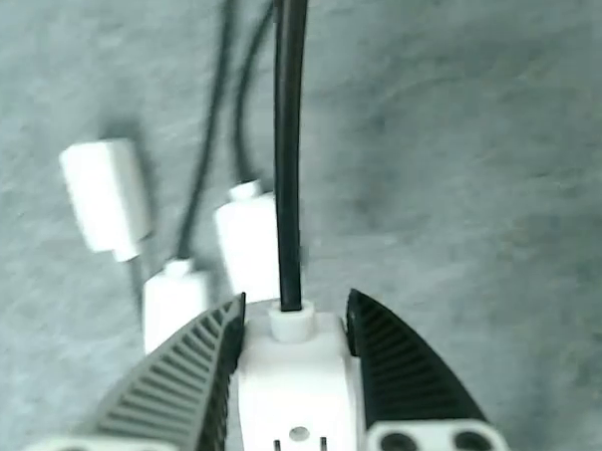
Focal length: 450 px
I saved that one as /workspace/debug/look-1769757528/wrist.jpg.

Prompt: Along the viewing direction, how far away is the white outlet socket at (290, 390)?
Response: About 4.2 inches.

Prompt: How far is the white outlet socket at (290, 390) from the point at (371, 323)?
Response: About 1.0 inches.

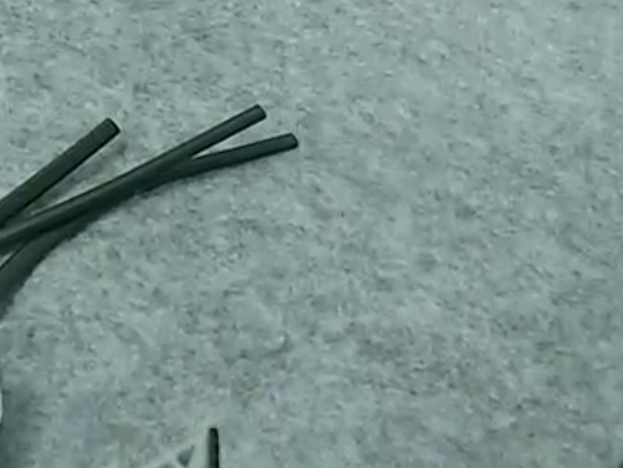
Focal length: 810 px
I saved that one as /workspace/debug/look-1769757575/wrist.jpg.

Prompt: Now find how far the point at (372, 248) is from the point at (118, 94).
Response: About 3.1 inches.

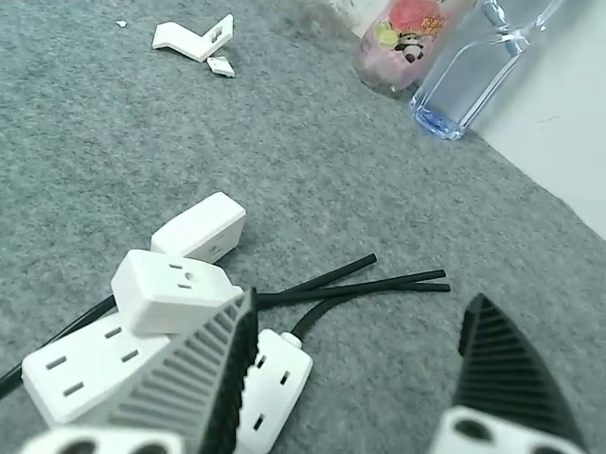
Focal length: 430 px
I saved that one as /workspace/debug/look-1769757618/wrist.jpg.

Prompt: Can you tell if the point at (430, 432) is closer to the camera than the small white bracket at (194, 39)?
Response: Yes.

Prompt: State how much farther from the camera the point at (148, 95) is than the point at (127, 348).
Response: About 3.9 inches.

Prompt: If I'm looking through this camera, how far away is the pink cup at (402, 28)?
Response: About 12.4 inches.

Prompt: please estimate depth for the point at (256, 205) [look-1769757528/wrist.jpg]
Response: About 8.2 inches.

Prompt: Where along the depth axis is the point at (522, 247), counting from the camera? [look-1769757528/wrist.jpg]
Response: About 8.8 inches.

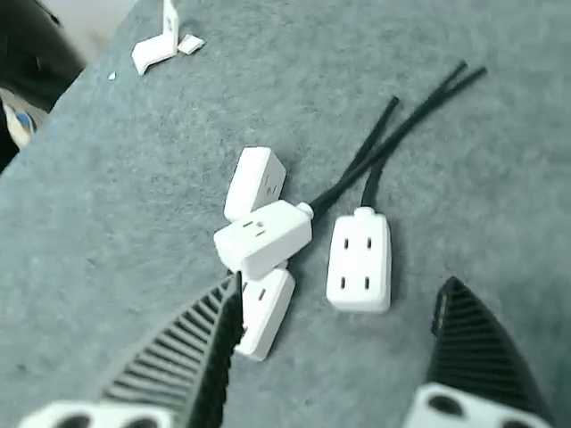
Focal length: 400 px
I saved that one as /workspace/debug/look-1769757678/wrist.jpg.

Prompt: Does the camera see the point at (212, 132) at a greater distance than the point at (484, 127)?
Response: Yes.

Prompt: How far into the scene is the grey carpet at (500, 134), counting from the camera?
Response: About 8.2 inches.

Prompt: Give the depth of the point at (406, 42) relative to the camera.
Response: About 9.8 inches.

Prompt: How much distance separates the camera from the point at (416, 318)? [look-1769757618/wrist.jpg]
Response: About 8.7 inches.

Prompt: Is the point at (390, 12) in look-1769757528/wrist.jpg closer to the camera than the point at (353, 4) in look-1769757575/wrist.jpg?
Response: Yes.

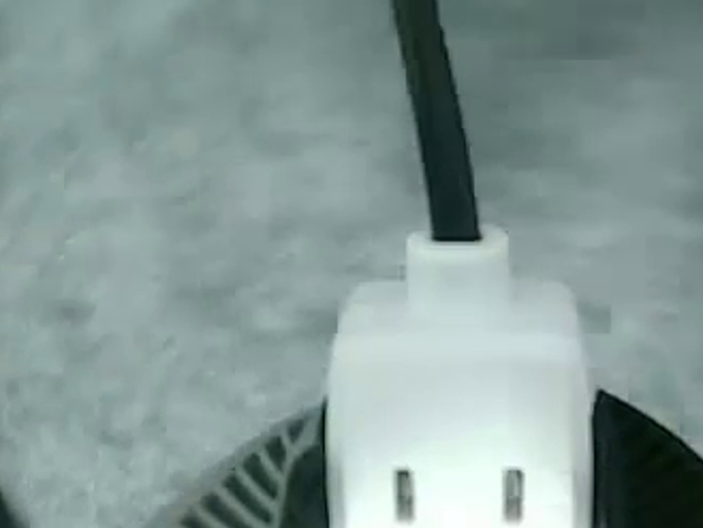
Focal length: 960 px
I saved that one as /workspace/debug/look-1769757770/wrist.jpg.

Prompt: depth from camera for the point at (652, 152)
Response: About 6.9 inches.

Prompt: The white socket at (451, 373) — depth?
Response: About 4.3 inches.

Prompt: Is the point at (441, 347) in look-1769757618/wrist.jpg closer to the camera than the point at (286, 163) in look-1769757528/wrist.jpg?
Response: No.

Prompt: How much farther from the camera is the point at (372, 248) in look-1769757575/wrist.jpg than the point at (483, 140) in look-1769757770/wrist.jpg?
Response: 1.3 inches.

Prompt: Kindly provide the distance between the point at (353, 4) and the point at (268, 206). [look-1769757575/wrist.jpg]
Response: About 3.5 inches.

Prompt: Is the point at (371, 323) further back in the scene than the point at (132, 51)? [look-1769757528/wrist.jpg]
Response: No.

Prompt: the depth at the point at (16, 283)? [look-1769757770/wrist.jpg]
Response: About 7.9 inches.

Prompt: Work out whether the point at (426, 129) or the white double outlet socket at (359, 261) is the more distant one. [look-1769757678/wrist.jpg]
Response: The point at (426, 129).

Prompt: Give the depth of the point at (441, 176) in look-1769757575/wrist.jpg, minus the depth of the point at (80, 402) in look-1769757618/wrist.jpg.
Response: 4.0 inches.

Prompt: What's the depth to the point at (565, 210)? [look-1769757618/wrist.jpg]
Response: About 13.3 inches.

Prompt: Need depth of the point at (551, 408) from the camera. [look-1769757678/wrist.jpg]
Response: About 6.2 inches.

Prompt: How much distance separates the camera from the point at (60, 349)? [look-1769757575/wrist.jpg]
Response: About 6.8 inches.

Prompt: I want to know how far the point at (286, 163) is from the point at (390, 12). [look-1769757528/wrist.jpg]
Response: About 5.1 inches.

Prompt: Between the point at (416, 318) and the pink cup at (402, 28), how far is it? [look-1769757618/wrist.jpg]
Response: About 8.5 inches.

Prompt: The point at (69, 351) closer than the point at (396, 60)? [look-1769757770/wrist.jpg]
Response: No.

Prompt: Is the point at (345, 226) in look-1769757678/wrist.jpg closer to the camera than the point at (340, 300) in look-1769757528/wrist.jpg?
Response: Yes.

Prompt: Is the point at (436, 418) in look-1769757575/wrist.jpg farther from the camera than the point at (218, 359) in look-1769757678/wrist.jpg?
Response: Yes.

